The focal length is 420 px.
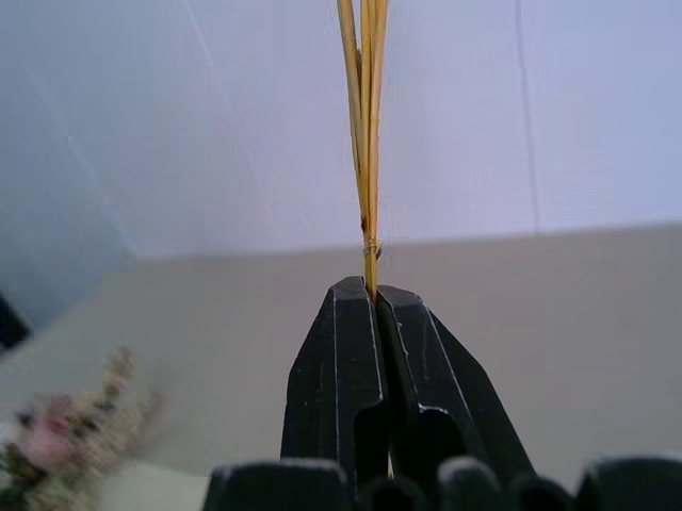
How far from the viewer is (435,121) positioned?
52.9 cm

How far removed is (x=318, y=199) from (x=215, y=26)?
28.1 centimetres

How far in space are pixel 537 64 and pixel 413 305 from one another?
0.483 metres

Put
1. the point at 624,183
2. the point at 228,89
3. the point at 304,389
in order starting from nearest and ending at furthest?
the point at 304,389, the point at 624,183, the point at 228,89

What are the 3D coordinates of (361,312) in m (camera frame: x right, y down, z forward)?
(0.005, 0.010, 0.075)

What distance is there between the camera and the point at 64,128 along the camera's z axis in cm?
81.9

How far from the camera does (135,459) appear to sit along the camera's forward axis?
403 millimetres

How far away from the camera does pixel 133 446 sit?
0.419 metres

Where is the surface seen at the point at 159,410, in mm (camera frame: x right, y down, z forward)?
(-192, 170, 454)

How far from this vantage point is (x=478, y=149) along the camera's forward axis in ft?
1.725

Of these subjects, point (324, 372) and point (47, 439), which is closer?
point (324, 372)

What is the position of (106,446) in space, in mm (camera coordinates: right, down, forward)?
(-223, 186, 404)

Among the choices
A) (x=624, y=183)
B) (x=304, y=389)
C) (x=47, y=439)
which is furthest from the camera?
(x=624, y=183)

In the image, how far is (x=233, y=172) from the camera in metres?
0.706

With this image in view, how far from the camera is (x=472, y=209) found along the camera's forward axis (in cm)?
56.7

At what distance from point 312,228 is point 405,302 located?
0.617m

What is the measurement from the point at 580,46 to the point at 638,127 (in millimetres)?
109

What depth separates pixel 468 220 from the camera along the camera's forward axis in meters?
0.578

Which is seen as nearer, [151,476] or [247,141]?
[151,476]

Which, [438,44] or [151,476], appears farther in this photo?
[438,44]

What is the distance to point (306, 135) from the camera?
24.02 inches

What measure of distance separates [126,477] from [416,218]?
0.460 metres

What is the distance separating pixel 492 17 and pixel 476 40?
0.027 m
